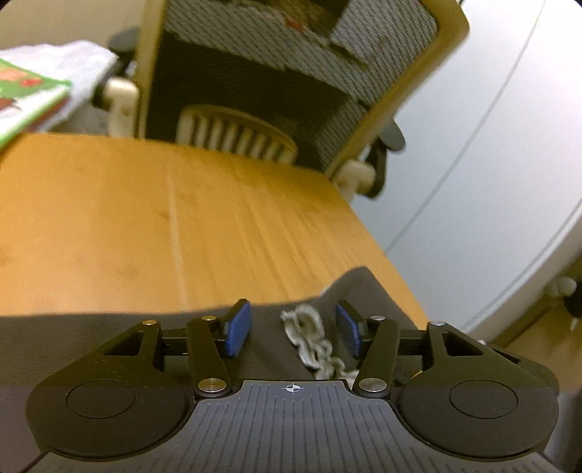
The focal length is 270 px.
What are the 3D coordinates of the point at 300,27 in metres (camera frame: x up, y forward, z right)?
(0.295, 0.295, 0.011)

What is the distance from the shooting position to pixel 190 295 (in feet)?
0.614

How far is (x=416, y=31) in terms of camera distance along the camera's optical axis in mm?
271

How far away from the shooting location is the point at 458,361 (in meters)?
0.062

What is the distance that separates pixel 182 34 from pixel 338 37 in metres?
0.229

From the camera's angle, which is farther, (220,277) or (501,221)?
(501,221)

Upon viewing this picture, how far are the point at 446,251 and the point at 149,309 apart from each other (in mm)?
754

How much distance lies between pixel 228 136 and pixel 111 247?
0.282 m

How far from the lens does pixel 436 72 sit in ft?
2.417

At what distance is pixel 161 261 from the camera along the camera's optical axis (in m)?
0.197

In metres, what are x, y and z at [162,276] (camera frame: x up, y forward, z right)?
(-0.027, 0.187, -0.097)

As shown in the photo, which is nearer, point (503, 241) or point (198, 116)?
point (198, 116)

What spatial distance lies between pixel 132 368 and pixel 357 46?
427mm

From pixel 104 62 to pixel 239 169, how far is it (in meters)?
0.653

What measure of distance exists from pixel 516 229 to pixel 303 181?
0.547 meters

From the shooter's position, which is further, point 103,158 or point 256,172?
point 256,172

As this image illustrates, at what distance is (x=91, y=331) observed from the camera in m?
0.110

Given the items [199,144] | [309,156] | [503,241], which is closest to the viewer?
[199,144]

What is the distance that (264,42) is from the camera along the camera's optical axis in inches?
12.37

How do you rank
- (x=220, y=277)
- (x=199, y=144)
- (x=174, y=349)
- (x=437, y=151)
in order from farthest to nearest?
(x=437, y=151), (x=199, y=144), (x=220, y=277), (x=174, y=349)

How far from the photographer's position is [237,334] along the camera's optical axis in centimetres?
10.3

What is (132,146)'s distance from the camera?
0.285 m

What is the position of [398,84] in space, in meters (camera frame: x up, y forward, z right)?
(0.245, 0.356, 0.168)
